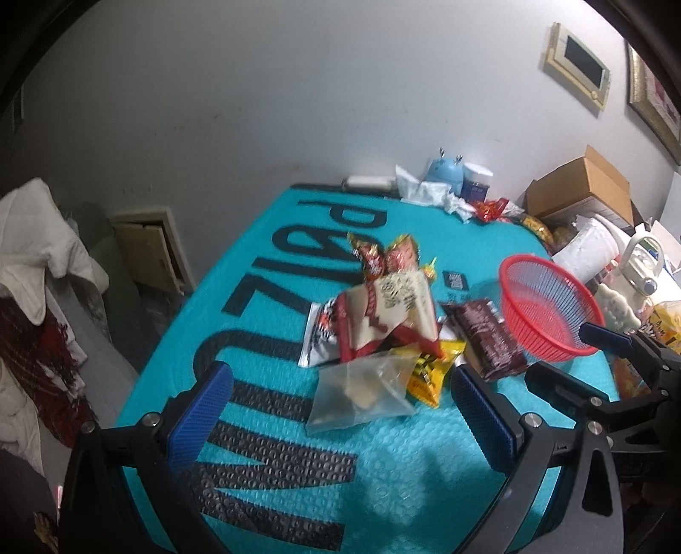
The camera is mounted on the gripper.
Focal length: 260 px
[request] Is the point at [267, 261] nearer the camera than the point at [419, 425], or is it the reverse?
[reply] the point at [419, 425]
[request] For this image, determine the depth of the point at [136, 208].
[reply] approximately 28 inches
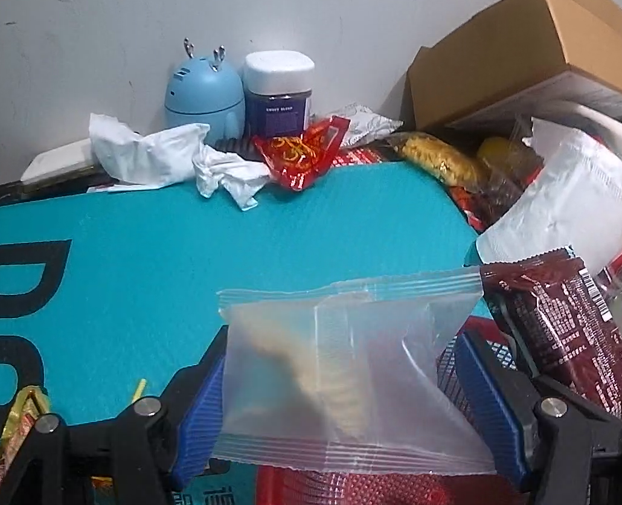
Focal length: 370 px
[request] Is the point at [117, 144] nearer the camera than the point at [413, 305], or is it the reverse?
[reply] the point at [413, 305]
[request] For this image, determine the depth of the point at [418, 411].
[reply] approximately 3 inches
